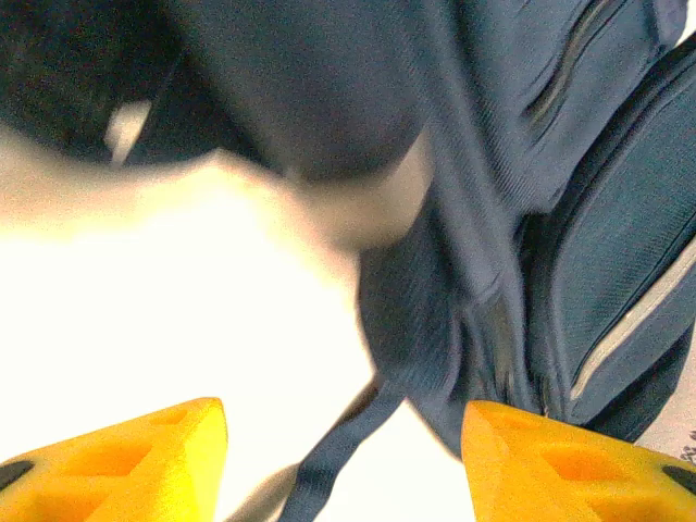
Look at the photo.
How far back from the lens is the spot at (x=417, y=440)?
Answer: approx. 253 mm
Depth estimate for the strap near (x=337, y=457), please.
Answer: approx. 212 mm
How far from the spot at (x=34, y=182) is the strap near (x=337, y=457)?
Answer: approx. 173 mm
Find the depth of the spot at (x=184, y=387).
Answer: approx. 154 mm
